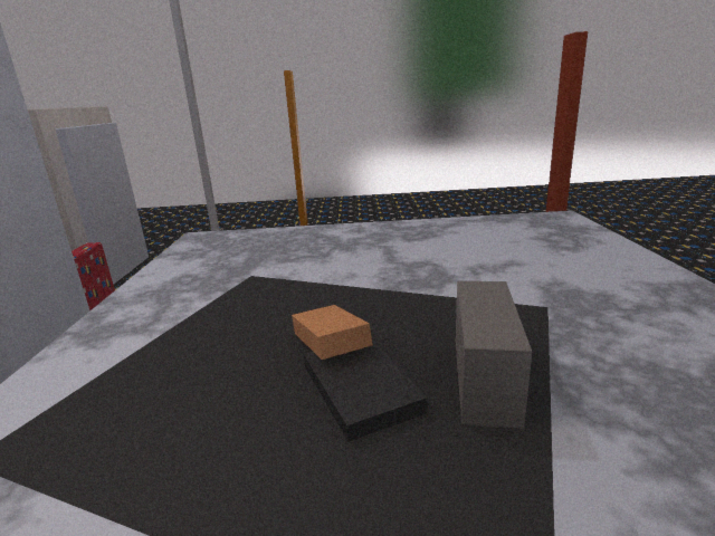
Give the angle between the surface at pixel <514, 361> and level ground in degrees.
90
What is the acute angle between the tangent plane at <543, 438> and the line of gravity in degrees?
90
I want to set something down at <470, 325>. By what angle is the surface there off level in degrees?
0
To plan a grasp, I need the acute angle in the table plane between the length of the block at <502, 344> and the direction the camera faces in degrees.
11
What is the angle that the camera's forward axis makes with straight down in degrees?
69
